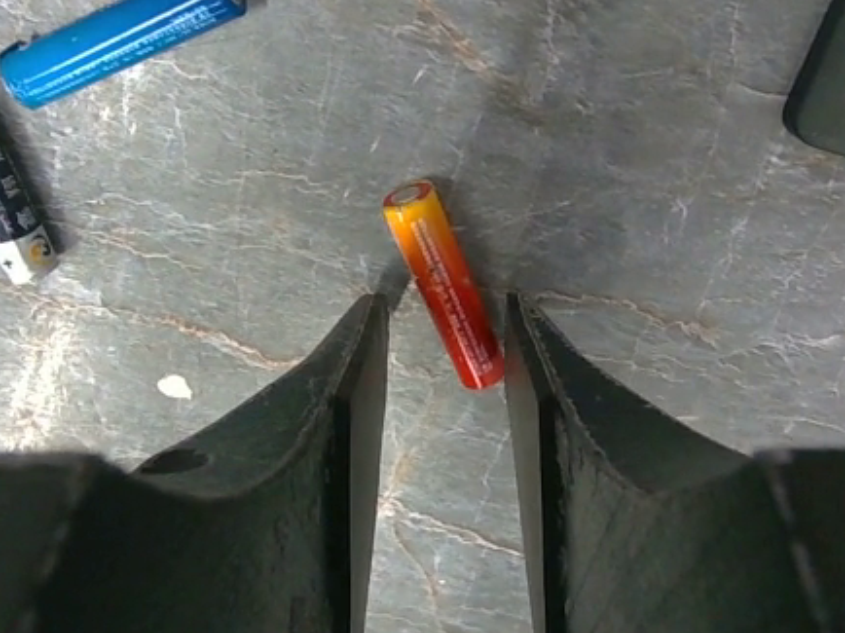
Query: How long is the orange-red battery?
Result: Somewhere around 1.7in.
Query: How far is the orange-red battery from where the picture was taken?
Result: Looks like 5.3in.
